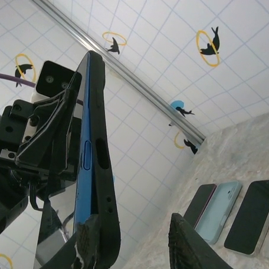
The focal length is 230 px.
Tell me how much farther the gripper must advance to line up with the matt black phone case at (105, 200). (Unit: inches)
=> 0.5 in.
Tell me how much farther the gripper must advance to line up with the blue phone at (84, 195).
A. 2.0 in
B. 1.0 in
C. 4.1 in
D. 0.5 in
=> D. 0.5 in
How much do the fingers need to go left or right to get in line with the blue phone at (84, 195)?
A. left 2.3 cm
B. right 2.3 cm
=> A. left 2.3 cm
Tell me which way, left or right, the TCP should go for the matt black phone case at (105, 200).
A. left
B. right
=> A. left
